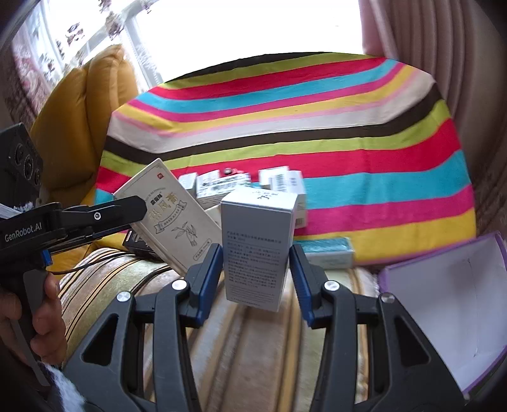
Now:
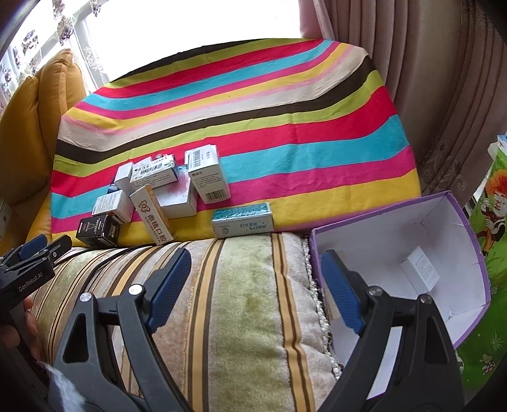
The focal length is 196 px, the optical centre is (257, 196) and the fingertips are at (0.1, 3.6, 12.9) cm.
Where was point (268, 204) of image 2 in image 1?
[348, 240]
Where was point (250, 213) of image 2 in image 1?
[332, 249]
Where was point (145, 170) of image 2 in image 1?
[215, 186]
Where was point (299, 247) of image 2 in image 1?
[371, 284]
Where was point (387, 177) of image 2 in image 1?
[450, 215]
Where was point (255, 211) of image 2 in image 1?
[336, 246]
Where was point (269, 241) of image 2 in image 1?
[348, 278]
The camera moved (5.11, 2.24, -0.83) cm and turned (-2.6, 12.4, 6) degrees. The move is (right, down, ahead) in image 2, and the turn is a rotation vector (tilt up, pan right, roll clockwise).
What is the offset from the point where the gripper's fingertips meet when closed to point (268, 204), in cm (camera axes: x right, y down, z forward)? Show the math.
Match in image 1: (348, 240)
Lens distortion: too large to triangulate
Depth by eye ≈ 23.4 cm
Right of the camera = (x − centre x) × depth / focal length = (268 − 257) × 23.4 / 196 = 1.3 cm
Down from the camera = (y − centre y) × depth / focal length = (204 − 196) × 23.4 / 196 = 1.0 cm
Offset = (right, down, depth) − fingertips = (1.3, 1.0, 23.4) − (0.1, 3.6, 12.9) = (1.2, -2.6, 10.5) cm
Would the fingertips close on that exact spot? no
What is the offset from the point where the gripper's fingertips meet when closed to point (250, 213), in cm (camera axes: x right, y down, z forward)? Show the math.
Match in image 1: (332, 249)
Lens distortion: too large to triangulate
Depth by eye ≈ 21.9 cm
Right of the camera = (x − centre x) × depth / focal length = (250 − 257) × 21.9 / 196 = -0.8 cm
Down from the camera = (y − centre y) × depth / focal length = (213 − 196) × 21.9 / 196 = 1.9 cm
Offset = (right, down, depth) − fingertips = (-0.8, 1.9, 21.9) − (0.1, 3.6, 12.9) = (-0.9, -1.7, 9.0) cm
Would the fingertips close on that exact spot? no
